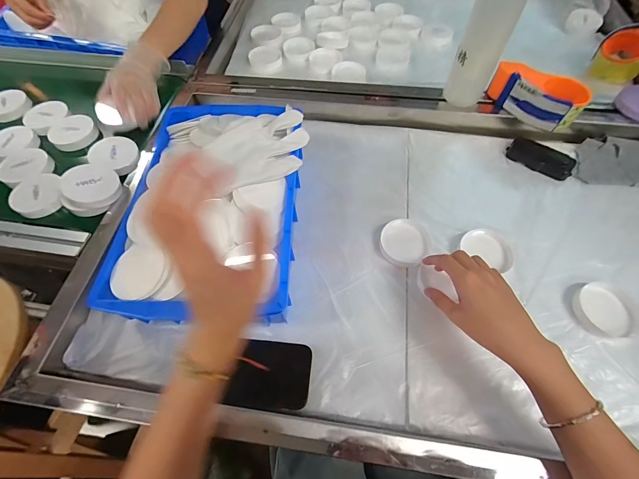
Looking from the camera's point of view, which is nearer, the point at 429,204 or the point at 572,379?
the point at 572,379

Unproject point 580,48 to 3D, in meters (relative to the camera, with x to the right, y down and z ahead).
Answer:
(0.643, -0.472, 0.763)

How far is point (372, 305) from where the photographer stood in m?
0.442

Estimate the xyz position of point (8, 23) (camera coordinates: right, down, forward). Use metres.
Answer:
(-0.738, -0.513, 0.734)

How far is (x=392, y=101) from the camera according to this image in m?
0.618

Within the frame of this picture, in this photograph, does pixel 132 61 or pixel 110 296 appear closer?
pixel 110 296

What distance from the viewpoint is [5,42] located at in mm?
717

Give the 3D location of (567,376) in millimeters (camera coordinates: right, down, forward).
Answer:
(239, 132, 297)

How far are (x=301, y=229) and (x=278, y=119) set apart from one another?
0.171m

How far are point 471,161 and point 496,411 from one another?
0.404 m

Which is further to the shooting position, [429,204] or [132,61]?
[132,61]

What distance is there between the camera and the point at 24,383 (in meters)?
0.359

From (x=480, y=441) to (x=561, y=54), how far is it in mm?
937

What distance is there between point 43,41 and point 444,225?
0.978 meters

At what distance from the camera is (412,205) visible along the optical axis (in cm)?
53.0

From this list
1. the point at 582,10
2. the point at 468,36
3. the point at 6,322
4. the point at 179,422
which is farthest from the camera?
the point at 582,10

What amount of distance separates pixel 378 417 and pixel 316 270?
0.207m

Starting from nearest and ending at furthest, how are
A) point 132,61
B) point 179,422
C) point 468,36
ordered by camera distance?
point 179,422
point 468,36
point 132,61

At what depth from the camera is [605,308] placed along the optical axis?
1.386 feet

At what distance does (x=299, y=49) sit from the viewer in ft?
2.495

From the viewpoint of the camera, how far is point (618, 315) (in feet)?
1.376

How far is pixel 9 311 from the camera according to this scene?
432 millimetres

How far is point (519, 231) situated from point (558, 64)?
610mm
